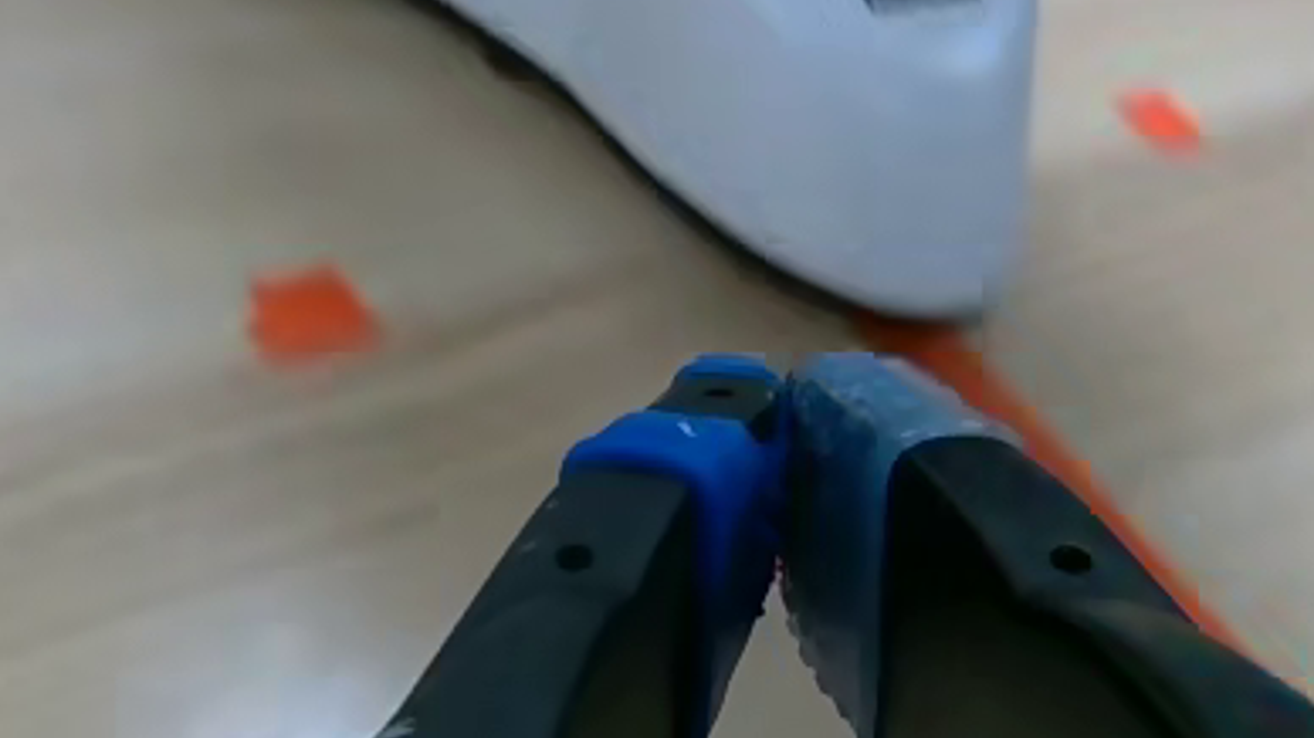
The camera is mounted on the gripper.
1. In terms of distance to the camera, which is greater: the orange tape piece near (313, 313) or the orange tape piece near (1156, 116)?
The orange tape piece near (1156, 116).
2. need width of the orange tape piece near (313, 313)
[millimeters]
19 mm.
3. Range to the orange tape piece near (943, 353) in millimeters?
249 mm.
